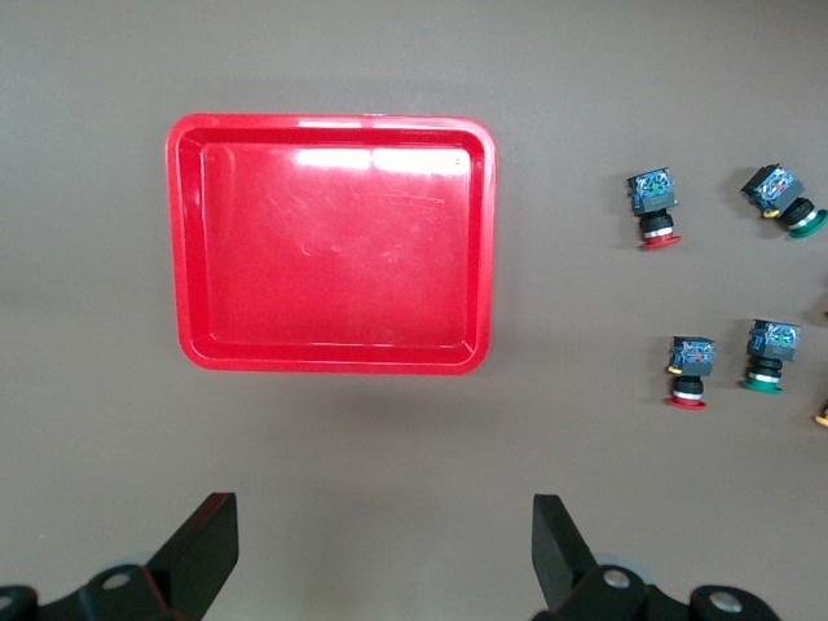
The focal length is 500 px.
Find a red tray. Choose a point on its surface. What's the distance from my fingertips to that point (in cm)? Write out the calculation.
Where the fingertips would meet: at (386, 505), depth ≈ 16.4 cm
Red tray: at (331, 236), depth ≈ 53.7 cm
Forward = object depth - fingertip depth = 53.7 - 16.4 = 37.3 cm
Right of the fingertips ≈ -8.2 cm
Down from the fingertips ≈ -14.8 cm
Straight-line distance = √(forward² + right² + down²) = √(37.3² + (-8.2)² + (-14.8)²) = 41.0 cm
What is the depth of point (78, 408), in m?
0.575
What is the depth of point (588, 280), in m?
0.547
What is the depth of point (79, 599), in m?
0.099
